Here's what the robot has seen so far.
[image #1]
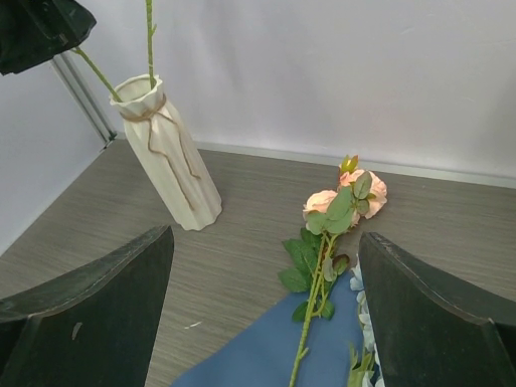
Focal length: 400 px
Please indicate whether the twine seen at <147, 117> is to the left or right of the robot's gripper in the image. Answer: left
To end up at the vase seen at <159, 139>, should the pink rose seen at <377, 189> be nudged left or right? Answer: left
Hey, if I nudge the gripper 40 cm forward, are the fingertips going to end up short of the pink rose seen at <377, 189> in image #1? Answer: nope
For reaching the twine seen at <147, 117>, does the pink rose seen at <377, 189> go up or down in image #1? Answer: up
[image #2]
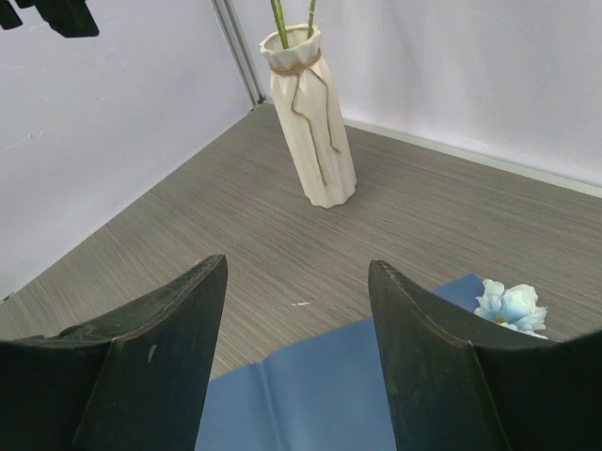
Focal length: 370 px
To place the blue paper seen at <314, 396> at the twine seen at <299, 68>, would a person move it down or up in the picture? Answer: up
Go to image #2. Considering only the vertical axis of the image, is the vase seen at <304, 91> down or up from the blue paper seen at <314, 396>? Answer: up
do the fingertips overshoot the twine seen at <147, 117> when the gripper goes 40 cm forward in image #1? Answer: yep
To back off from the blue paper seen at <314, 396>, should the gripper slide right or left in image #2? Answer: left
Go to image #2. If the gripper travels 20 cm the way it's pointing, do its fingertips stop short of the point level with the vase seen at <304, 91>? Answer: yep
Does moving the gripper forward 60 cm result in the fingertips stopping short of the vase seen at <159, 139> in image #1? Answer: nope
